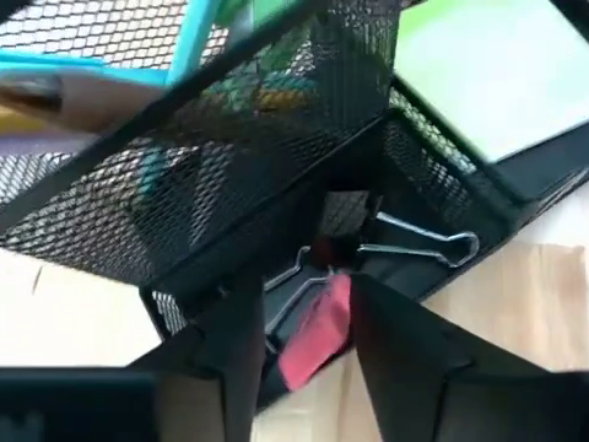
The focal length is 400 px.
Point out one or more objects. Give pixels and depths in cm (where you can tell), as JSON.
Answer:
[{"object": "teal pen", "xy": [26, 59]}, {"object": "black binder clips", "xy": [417, 246], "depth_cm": 14.5}, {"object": "pink eraser", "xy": [315, 334], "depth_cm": 10.1}, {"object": "organizer", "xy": [100, 201], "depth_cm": 8.0}]

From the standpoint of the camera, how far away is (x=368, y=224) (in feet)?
0.490

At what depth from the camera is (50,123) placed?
0.074 m

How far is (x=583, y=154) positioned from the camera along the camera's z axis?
0.487ft

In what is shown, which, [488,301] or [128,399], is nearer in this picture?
[128,399]

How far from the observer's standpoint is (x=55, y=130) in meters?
0.076

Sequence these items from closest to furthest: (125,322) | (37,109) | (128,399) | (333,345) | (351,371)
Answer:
(128,399)
(37,109)
(333,345)
(351,371)
(125,322)

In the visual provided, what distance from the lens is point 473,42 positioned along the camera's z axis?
17.5cm

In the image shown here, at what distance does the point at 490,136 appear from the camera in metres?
0.158

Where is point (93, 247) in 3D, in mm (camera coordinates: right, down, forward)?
(-47, 6, 91)

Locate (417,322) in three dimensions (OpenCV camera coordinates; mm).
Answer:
(23, 19, 76)

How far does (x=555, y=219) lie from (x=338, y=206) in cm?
7.7

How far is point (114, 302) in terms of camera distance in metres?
0.164

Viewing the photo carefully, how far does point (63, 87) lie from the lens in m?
0.071

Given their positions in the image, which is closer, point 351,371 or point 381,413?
point 381,413

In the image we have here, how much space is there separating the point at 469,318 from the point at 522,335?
1.7 centimetres

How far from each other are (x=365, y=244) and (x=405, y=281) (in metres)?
0.019

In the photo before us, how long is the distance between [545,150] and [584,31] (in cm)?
5.7
